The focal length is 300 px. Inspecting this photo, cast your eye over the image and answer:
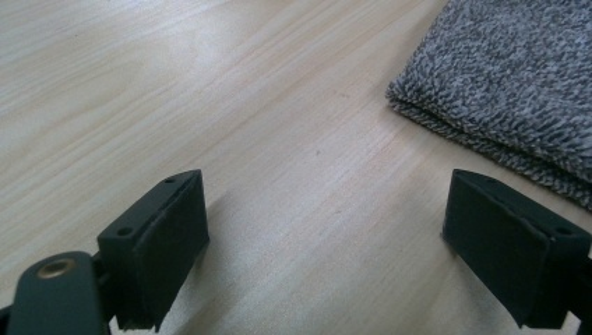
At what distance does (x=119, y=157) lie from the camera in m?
0.12

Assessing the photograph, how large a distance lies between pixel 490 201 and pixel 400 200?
0.04 meters

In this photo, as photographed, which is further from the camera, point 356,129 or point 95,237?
point 356,129

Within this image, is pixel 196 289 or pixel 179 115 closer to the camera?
pixel 196 289

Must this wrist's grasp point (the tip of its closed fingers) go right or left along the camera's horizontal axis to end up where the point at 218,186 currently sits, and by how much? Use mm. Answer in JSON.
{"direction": "left", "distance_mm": 39}

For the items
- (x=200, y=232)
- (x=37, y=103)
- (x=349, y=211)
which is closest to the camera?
(x=200, y=232)

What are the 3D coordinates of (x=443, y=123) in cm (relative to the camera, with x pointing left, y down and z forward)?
(-5.9, -1.8, 12.0)

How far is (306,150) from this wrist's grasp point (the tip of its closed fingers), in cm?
1.7

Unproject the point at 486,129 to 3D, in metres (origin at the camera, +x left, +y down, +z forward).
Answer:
(-0.067, -0.014, 0.106)

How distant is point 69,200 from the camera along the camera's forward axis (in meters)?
0.11

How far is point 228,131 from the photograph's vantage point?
125mm

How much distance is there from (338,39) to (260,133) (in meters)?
0.07

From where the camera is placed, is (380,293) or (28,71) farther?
(28,71)

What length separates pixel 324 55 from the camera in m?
0.15

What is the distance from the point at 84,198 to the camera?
110 mm

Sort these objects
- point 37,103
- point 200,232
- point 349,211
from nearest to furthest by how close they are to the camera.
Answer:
point 200,232 < point 349,211 < point 37,103

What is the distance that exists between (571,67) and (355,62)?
8.1 cm

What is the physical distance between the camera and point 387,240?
4.10 inches

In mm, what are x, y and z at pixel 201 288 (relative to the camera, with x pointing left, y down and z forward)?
(30, 39, 97)

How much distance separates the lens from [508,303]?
6.8 cm

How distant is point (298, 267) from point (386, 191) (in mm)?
43

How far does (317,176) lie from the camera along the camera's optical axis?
0.12 m

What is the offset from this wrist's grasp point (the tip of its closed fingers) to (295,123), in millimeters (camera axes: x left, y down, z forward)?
(10, -26, 13)

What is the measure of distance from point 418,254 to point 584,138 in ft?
0.20

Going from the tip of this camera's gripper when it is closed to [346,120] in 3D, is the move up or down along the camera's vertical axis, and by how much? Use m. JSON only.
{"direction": "up", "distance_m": 0.027}

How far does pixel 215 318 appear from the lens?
0.09 meters

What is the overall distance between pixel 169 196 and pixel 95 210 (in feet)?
0.18
